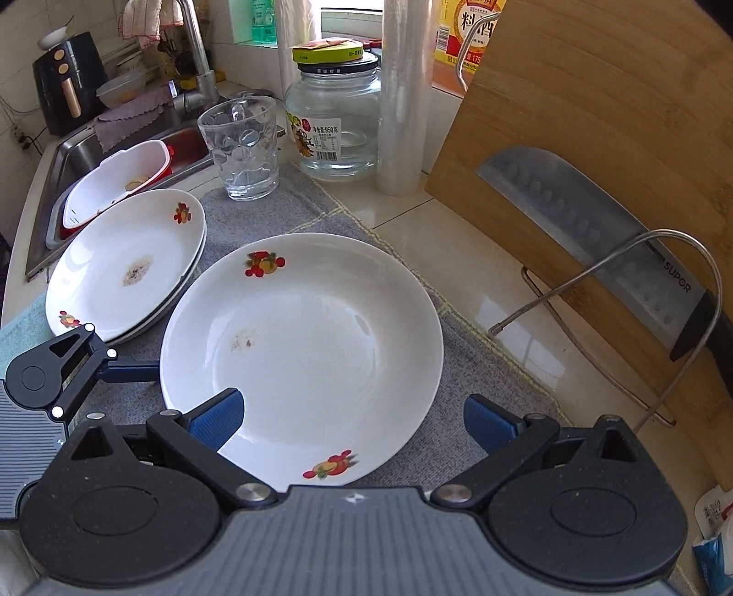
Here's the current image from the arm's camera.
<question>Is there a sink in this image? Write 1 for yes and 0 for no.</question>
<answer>1</answer>
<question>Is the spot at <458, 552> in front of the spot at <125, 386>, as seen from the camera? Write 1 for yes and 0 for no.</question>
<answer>1</answer>
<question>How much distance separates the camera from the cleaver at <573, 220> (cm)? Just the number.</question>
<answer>17.4</answer>
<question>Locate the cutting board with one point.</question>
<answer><596, 138></answer>
